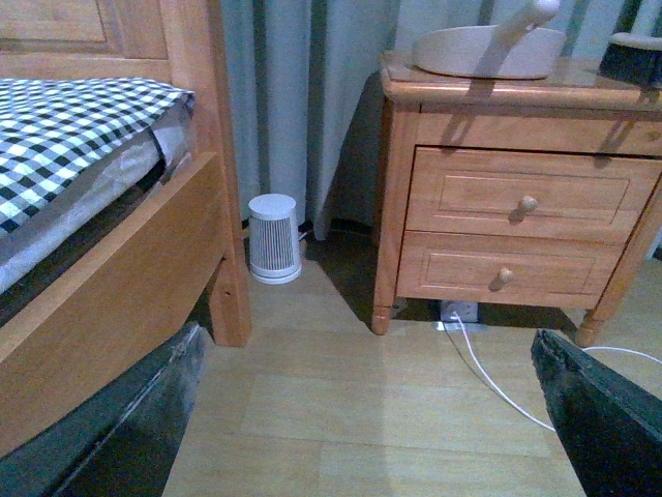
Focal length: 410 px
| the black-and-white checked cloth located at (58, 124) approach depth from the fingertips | 0.294 m |
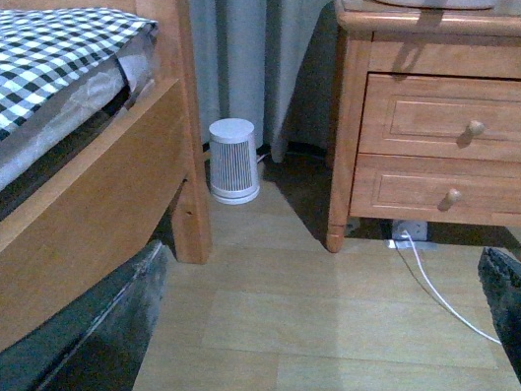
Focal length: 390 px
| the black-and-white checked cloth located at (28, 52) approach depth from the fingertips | 0.295 m |
